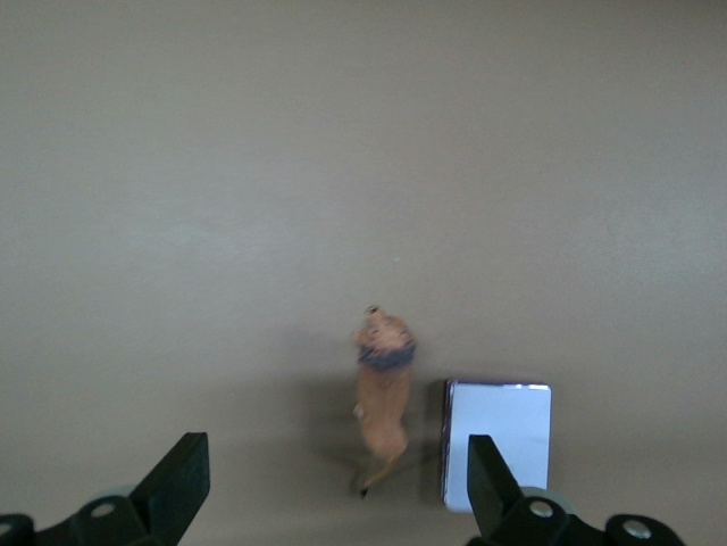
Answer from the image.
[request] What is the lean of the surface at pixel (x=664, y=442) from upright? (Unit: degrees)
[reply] 90°
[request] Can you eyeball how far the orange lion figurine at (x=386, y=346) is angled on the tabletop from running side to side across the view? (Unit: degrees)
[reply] 89°
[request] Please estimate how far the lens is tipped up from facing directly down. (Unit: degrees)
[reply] 7°
